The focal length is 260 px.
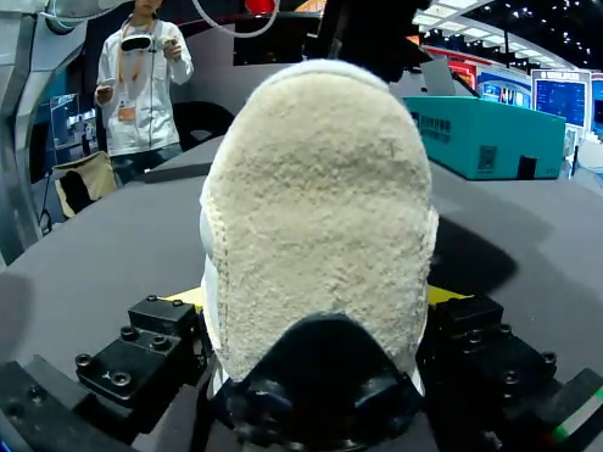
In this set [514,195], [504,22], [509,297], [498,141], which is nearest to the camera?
[509,297]

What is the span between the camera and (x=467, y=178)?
0.369m

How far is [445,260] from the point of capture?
0.612 ft

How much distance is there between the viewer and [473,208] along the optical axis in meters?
0.268

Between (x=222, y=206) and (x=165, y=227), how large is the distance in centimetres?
23.1

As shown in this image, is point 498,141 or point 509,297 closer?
point 509,297

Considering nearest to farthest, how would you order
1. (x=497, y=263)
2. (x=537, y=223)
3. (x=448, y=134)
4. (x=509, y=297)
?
(x=509, y=297)
(x=497, y=263)
(x=537, y=223)
(x=448, y=134)

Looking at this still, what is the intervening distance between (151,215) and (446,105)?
52.3cm

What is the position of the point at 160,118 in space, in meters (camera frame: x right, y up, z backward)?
(-0.716, 0.506, -1.070)

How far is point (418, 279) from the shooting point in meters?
0.062

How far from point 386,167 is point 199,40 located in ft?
9.640

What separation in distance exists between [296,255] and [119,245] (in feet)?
0.794

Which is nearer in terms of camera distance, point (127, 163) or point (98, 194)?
point (127, 163)

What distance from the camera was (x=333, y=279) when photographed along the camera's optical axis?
0.060 m

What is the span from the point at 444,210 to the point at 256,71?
2514 millimetres

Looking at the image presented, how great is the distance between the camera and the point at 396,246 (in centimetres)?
6.1

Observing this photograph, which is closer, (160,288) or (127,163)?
(160,288)

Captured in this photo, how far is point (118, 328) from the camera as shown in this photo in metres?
0.126

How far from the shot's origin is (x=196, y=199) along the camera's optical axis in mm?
329

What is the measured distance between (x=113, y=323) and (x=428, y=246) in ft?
0.596

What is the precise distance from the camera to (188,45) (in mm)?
2042

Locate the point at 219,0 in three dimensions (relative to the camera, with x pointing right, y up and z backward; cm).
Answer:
(-136.2, 340.6, -271.7)

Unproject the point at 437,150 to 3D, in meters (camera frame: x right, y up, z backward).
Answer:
(0.280, 0.149, -0.462)
